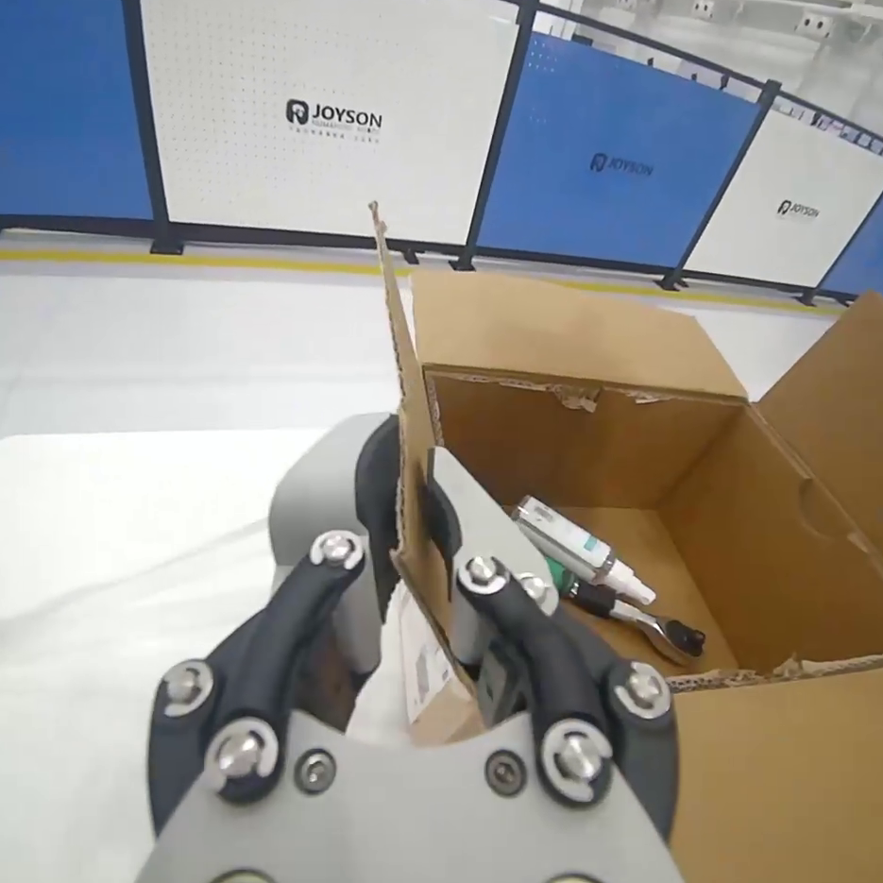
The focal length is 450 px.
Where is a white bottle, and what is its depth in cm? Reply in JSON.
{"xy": [591, 559], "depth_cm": 38.9}
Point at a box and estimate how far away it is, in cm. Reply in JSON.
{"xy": [826, 525], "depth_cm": 32.1}
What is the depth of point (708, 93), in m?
2.17
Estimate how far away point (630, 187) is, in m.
2.46
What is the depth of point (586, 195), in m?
2.44
